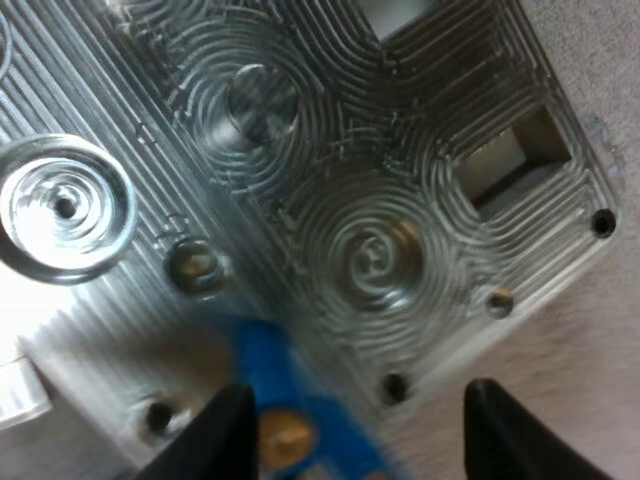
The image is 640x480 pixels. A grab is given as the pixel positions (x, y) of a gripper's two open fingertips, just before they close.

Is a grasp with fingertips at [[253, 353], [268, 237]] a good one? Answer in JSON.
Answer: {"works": false, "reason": "misses"}

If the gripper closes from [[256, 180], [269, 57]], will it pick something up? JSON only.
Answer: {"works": true}

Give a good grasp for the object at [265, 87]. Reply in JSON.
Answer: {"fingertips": [[200, 49], [279, 182]]}

